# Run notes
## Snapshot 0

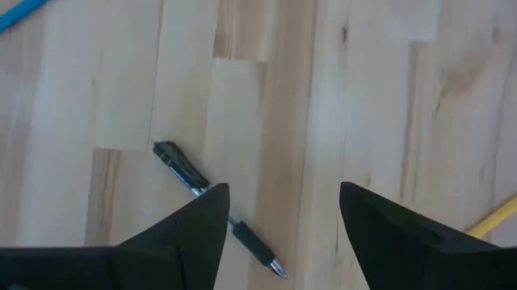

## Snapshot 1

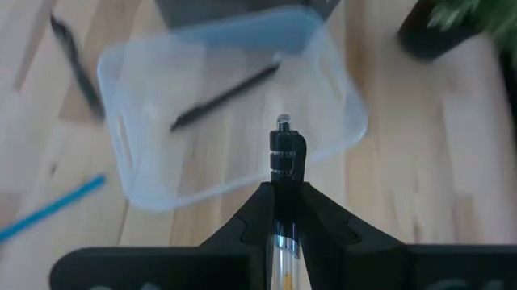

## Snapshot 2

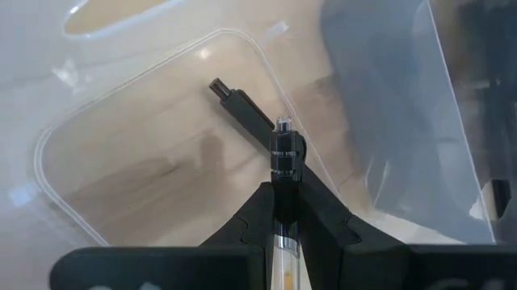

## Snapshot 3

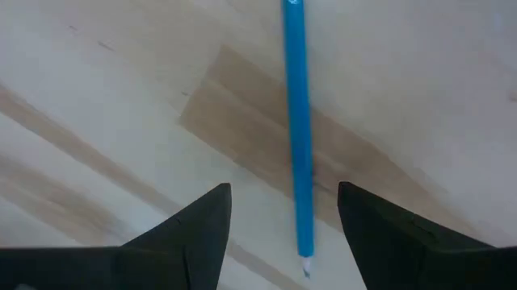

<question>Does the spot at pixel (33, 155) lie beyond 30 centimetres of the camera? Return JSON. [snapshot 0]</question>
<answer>{"value": false}</answer>
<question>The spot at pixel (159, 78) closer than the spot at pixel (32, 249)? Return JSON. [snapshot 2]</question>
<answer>{"value": false}</answer>
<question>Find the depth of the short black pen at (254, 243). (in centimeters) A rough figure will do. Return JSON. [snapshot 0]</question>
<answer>{"value_cm": 20}</answer>
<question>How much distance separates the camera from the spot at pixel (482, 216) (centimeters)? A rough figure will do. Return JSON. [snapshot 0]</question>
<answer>{"value_cm": 20}</answer>
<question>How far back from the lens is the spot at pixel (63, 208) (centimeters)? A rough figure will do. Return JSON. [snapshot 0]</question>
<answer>{"value_cm": 20}</answer>
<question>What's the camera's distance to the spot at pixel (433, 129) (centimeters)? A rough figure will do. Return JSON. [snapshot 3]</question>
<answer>{"value_cm": 10}</answer>
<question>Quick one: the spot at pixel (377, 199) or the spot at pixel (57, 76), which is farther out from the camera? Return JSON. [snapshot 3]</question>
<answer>{"value": "spot at pixel (57, 76)"}</answer>
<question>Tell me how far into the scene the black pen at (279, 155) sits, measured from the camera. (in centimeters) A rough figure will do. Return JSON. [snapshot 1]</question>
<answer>{"value_cm": 10}</answer>
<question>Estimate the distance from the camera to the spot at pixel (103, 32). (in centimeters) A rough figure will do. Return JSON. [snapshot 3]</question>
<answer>{"value_cm": 10}</answer>
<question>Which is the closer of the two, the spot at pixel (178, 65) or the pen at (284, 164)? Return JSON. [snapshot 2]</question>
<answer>{"value": "pen at (284, 164)"}</answer>
